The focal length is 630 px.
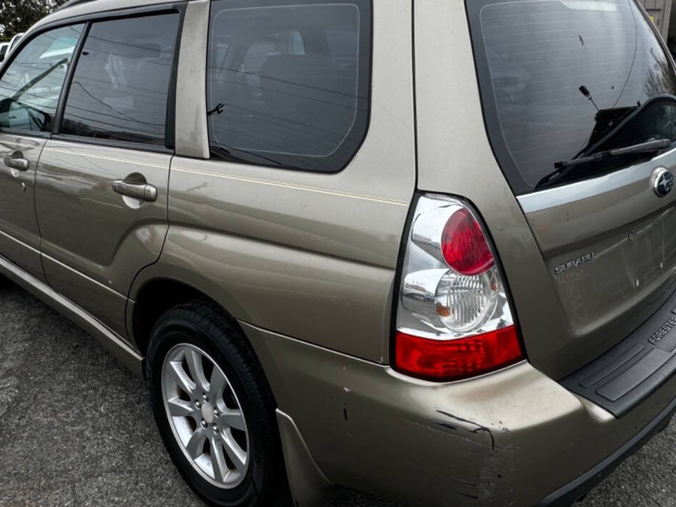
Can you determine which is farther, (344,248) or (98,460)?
(98,460)

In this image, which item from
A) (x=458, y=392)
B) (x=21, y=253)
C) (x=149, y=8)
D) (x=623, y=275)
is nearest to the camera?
(x=458, y=392)

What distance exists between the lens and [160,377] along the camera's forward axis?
7.73 ft

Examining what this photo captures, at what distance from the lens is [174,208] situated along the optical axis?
207 centimetres

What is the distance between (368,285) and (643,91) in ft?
4.11

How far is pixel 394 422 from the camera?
1569 mm

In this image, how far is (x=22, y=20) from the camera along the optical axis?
68.9 ft

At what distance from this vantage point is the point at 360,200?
1.60m

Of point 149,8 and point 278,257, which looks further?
point 149,8

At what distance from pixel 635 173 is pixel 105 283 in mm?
1939

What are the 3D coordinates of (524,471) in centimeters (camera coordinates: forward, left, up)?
(152, -43, -50)

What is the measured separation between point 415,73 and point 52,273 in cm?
211

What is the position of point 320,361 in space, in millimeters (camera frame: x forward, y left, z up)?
(1695, 49, -286)

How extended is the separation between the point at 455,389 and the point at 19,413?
2.20 metres

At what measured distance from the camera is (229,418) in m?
2.09

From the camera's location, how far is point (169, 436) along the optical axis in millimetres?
2369

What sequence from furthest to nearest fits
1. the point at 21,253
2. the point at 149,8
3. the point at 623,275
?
the point at 21,253, the point at 149,8, the point at 623,275

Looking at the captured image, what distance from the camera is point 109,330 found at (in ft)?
8.73

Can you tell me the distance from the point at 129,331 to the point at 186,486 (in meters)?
0.62

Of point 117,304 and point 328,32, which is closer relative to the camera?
point 328,32

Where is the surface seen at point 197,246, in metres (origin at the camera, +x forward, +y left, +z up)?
(1.98, 0.44, 0.02)

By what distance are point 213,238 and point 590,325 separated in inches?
43.6

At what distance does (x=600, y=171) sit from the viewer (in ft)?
5.87
